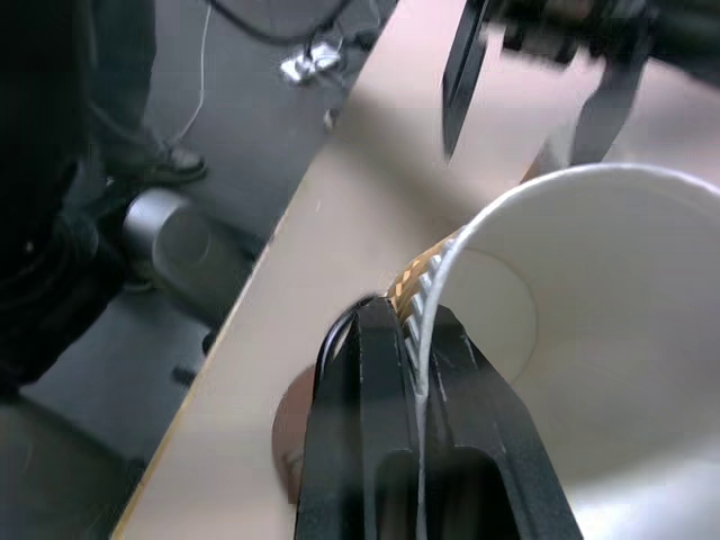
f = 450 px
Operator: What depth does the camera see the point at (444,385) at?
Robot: 2.5 in.
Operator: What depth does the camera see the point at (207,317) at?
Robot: 20.0 in.
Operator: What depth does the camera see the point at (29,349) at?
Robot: 14.2 in.
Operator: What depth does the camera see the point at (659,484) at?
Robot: 4.0 in.
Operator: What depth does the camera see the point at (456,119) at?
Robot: 7.8 in.
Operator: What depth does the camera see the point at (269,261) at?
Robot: 12.9 in.
